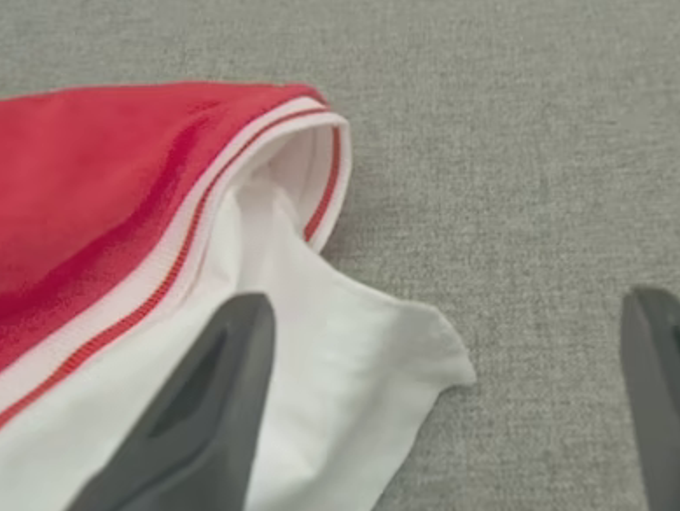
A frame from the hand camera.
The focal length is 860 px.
- Estimate the real-world distance between point x=313, y=361 and point x=406, y=65. (in inches)
= 4.9
- Estimate the real-world distance between point x=572, y=128 and point x=402, y=60. (in inches)
= 2.3
- Estimate the real-world distance between point x=355, y=441 and point x=444, y=153. (in inches)
= 3.6
- Depth to point x=402, y=60, please. (in inches)
= 9.7
